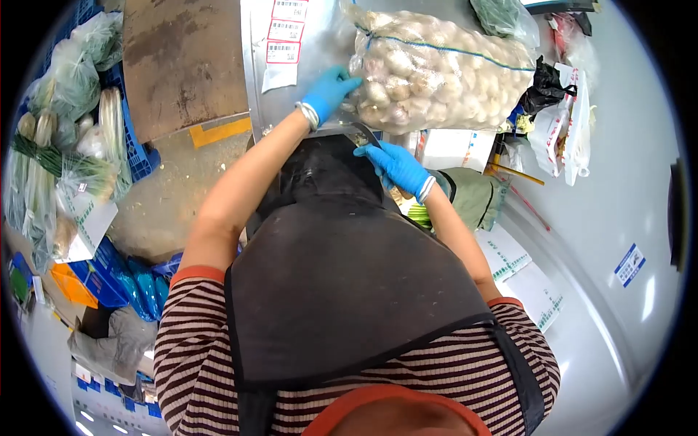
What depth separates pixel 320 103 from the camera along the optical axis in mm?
323

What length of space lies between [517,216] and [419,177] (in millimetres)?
1717

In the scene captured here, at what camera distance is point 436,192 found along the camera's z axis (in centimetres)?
34.7

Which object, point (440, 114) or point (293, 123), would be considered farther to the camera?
point (440, 114)

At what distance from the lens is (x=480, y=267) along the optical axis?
13.06 inches

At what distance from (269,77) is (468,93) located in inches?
15.39

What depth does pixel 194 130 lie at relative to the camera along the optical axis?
988 mm

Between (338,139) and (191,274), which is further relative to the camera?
(338,139)

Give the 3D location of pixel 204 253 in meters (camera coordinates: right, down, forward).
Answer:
(-0.162, 0.044, 0.219)

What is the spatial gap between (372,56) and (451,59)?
0.136 metres

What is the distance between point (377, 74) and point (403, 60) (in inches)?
2.10

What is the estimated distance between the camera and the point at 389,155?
37.7 centimetres

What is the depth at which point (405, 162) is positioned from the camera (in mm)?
365

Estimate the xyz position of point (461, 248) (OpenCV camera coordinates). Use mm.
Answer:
(199, 56, 341)

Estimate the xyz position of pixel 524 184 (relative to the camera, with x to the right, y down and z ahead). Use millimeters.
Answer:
(1513, -266, 1414)

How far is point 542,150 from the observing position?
0.640 metres

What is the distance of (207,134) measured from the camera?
3.435ft

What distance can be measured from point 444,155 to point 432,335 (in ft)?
2.835

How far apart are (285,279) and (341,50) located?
0.456m

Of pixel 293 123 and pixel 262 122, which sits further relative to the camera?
pixel 262 122

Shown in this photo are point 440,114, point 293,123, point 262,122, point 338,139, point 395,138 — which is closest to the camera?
point 293,123

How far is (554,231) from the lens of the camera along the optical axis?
4.449 feet

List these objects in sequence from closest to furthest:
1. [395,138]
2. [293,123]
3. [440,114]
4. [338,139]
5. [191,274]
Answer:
1. [191,274]
2. [293,123]
3. [440,114]
4. [338,139]
5. [395,138]
